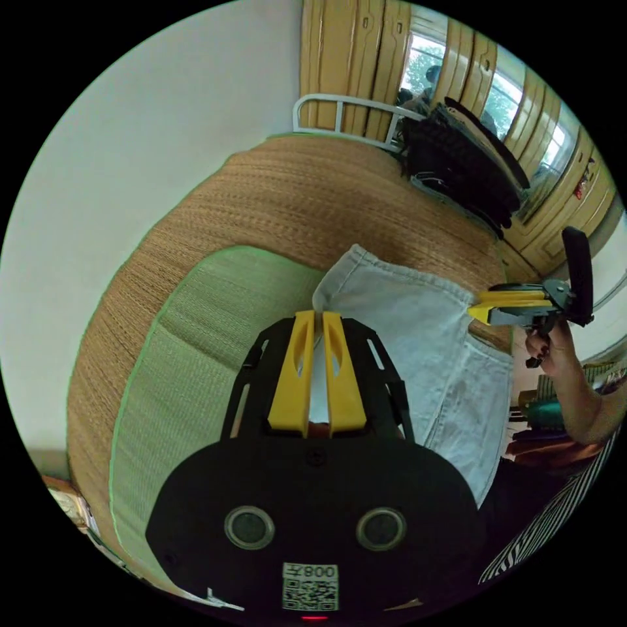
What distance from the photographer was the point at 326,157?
0.577m

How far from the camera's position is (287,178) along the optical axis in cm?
51.1

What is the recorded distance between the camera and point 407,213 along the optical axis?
0.478 metres

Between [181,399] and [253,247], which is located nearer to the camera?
[181,399]

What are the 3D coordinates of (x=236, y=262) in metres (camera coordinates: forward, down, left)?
(0.385, -0.129, 0.181)

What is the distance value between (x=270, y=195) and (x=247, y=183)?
13.2 cm

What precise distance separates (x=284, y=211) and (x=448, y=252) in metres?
0.491

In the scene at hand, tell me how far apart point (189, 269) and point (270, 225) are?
0.233m

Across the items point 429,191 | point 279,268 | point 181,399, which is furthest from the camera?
point 429,191

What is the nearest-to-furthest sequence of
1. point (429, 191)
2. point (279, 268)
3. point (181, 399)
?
1. point (181, 399)
2. point (279, 268)
3. point (429, 191)

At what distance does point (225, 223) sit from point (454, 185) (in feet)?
2.669

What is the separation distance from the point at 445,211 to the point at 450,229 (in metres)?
0.104

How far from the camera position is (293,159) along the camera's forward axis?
0.564 metres

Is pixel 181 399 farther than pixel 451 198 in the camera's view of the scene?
No

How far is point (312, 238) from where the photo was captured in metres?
0.420

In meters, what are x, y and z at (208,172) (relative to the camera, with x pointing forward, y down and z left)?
(0.537, -0.613, 0.448)

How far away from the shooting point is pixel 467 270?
42.4cm

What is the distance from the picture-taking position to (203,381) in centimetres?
28.8

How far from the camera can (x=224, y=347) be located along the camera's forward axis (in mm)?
316

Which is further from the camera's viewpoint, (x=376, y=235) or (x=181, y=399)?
(x=376, y=235)

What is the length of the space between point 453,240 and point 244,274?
0.625m

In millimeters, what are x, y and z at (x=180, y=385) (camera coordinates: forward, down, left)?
(279, 126, 258)

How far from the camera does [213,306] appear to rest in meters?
0.342
